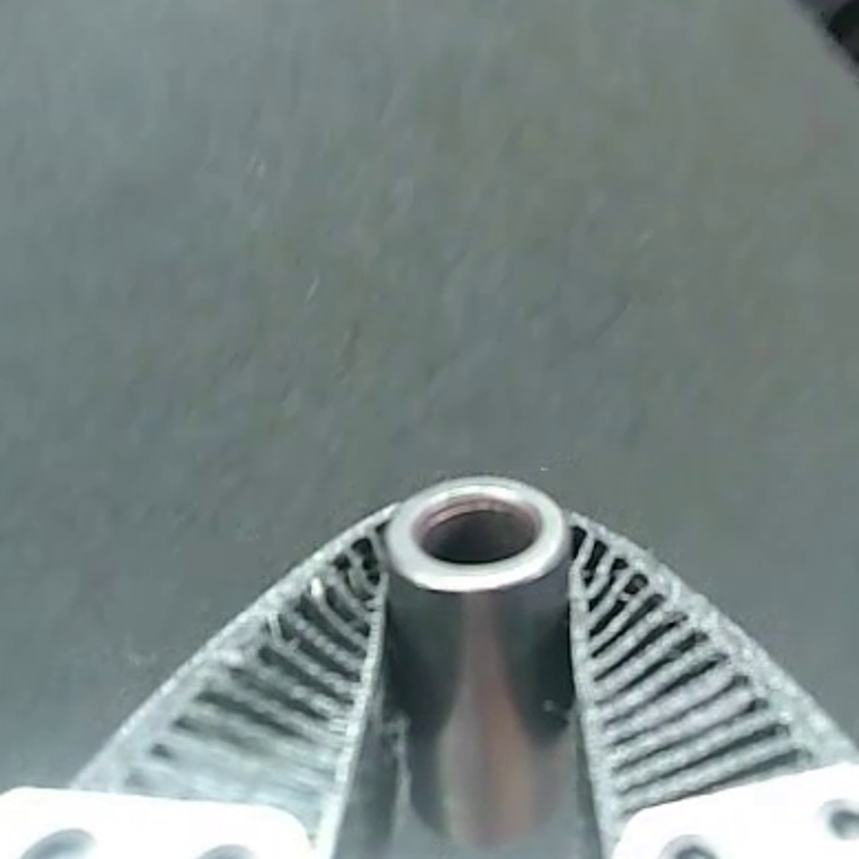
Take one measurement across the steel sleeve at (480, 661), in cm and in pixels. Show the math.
Real span ≈ 4.3 cm
Edges: (472, 477), (488, 846)
Span in the image = √((488 − 472)² + (846 − 477)²) = 369 px
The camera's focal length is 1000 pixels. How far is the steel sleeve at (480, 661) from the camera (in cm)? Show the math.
Distance from the camera = focal length × real span / span in the image = 1000 × 4.3 / 369 = 11.7 cm
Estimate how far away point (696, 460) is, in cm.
27.5
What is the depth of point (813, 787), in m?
0.080
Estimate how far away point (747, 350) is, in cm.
30.2
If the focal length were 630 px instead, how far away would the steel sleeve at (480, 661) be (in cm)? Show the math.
Distance from the camera = focal length × real span / span in the image = 630 × 4.3 / 369 = 7.3 cm
